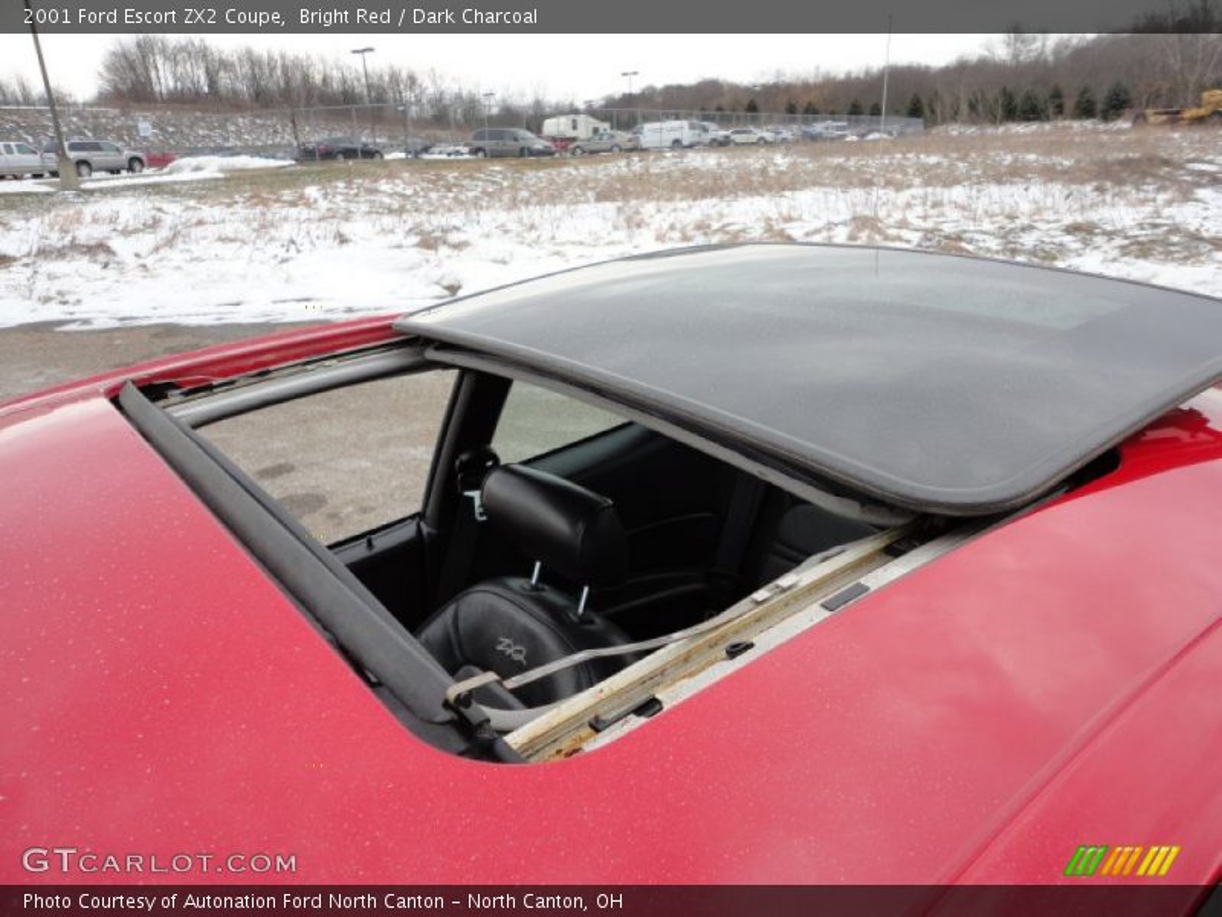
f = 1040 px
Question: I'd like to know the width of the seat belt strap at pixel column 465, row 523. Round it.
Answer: About 5 centimetres

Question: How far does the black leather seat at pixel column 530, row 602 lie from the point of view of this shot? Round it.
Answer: About 158 centimetres

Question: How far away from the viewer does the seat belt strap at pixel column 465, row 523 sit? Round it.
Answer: About 199 centimetres

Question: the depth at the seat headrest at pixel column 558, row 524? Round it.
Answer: About 144 centimetres

